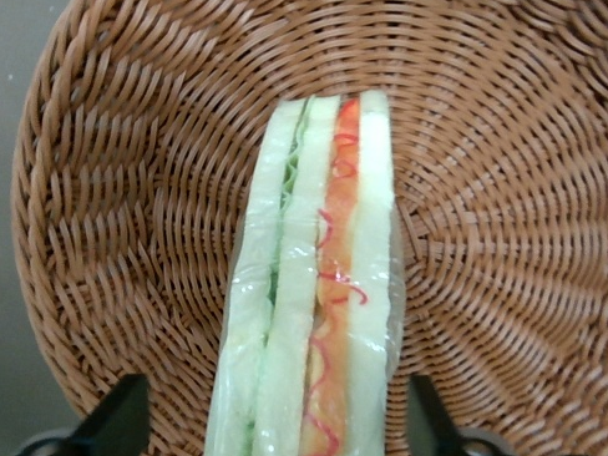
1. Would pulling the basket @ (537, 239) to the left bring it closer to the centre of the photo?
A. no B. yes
B
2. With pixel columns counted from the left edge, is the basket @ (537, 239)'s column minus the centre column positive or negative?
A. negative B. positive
B
